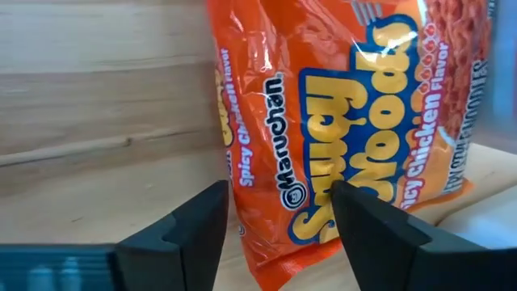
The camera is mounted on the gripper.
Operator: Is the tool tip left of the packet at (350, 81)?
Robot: Yep.
